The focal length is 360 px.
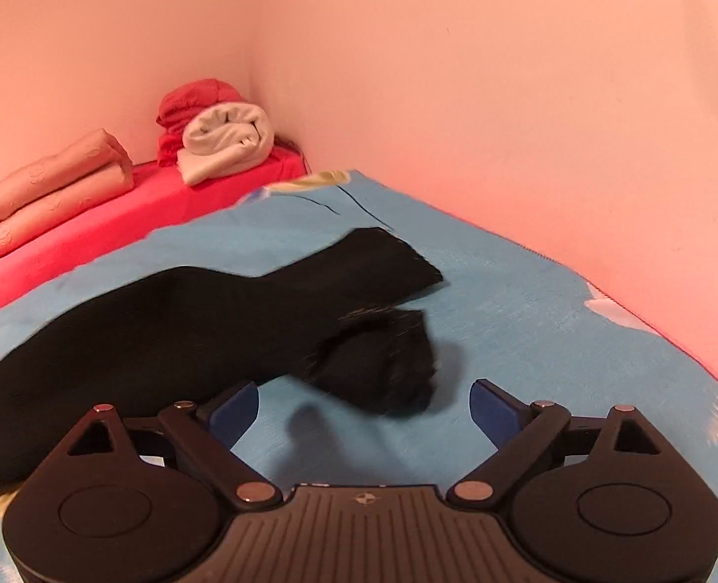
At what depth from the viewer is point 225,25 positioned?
115.0 cm

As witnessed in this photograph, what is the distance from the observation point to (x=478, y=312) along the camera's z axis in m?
0.236

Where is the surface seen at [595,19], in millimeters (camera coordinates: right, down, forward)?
(202, -236, 201)

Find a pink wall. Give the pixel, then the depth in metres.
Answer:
[504,96], 0.332 metres

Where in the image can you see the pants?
[183, 319]

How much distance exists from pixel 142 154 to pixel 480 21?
54.78 inches

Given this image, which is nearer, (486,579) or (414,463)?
(486,579)

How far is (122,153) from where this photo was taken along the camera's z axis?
3.024 ft

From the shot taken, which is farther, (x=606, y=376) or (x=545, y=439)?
(x=606, y=376)

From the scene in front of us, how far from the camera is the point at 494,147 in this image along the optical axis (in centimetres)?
37.4

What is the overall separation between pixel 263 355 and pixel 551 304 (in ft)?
0.627

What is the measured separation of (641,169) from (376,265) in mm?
238

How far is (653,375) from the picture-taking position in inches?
6.55

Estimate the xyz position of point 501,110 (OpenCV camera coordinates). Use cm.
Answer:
(15.3, -19.5, 34.3)

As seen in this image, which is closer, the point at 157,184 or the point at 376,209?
the point at 376,209

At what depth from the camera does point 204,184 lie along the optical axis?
829mm

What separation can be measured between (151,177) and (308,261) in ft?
3.263

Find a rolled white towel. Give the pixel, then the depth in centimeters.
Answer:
(227, 143), 80.9 centimeters

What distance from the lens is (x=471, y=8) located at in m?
0.314

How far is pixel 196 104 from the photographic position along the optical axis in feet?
3.575
